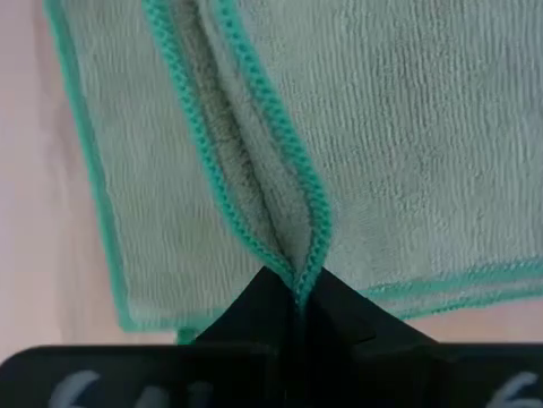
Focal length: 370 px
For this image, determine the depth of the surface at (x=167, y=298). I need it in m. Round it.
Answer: 0.13 m or so.
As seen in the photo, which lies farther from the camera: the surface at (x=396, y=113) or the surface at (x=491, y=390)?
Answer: It's the surface at (x=396, y=113).
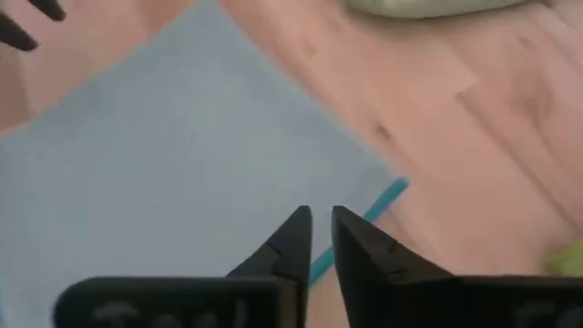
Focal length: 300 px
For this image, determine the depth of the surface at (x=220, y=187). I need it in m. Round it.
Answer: 0.17 m or so.
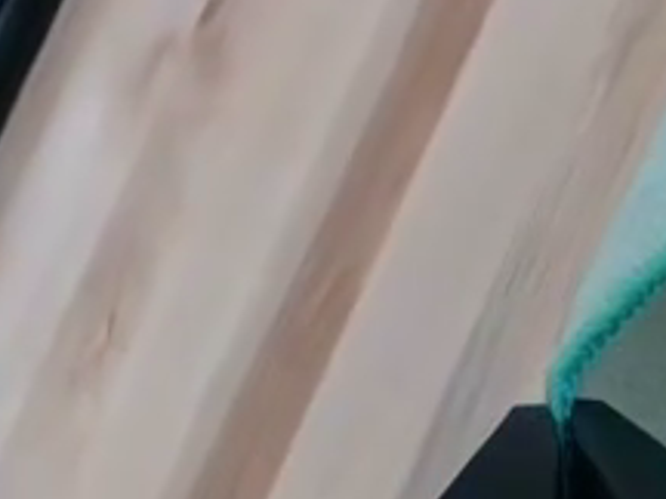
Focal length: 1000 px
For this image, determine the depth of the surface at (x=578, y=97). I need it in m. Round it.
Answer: 0.28 m or so.
